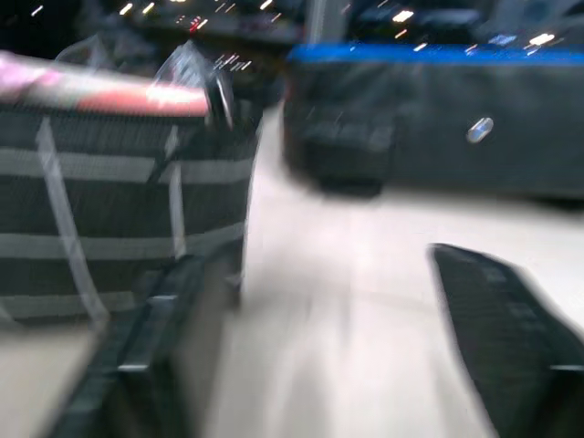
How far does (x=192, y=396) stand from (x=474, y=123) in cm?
28.5

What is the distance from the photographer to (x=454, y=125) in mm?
278

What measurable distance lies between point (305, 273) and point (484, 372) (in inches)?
6.48

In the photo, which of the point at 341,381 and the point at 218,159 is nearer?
the point at 218,159

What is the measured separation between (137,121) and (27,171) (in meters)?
0.041

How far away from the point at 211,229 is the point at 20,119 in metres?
0.070

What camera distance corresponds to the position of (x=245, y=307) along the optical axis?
0.675ft

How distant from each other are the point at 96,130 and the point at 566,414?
0.136m

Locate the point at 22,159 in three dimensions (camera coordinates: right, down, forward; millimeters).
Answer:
(-87, -20, 113)

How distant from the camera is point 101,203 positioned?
0.126m

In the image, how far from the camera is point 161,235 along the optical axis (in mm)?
133

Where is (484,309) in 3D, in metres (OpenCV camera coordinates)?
(0.041, 0.019, 0.075)

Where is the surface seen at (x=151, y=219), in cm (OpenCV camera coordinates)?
(-5.2, -0.1, 13.2)

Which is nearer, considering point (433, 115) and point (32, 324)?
point (32, 324)

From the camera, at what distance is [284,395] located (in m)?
0.160

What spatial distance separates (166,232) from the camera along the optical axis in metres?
0.133

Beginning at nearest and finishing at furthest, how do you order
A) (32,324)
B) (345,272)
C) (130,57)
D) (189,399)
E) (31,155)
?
(189,399) → (31,155) → (32,324) → (345,272) → (130,57)

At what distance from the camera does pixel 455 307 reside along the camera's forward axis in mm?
90

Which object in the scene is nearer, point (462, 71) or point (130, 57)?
point (462, 71)

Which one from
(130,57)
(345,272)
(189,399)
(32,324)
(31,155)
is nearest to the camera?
(189,399)

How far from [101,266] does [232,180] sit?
0.063 meters

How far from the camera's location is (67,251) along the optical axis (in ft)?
0.445

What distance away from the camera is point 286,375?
170 millimetres
